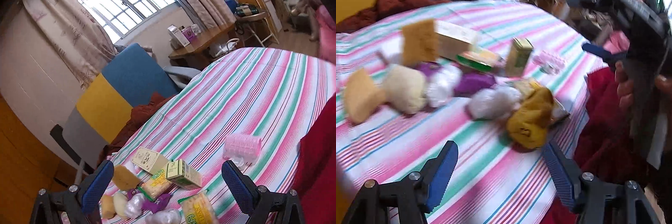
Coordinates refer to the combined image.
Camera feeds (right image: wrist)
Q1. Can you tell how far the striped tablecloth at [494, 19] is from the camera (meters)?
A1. 0.466 m

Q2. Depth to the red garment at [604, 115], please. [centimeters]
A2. 20.3 cm

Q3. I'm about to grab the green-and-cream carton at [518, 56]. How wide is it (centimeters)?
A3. 3.8 cm

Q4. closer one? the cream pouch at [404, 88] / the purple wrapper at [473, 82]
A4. The cream pouch

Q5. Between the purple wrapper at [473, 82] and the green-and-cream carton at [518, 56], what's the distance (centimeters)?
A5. 9.2 cm

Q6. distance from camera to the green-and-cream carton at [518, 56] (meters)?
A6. 0.274 m

